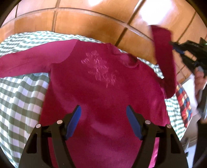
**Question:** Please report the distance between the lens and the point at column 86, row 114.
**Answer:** 5.5 inches.

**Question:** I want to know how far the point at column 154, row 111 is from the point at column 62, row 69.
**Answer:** 11.7 inches.

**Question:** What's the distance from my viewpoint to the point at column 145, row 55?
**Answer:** 18.5 inches.

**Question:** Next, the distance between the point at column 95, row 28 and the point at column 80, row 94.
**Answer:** 14.5 inches.

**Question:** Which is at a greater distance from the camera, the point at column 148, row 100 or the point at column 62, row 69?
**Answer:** The point at column 148, row 100.

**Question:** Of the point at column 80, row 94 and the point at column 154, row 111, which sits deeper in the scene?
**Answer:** The point at column 154, row 111.

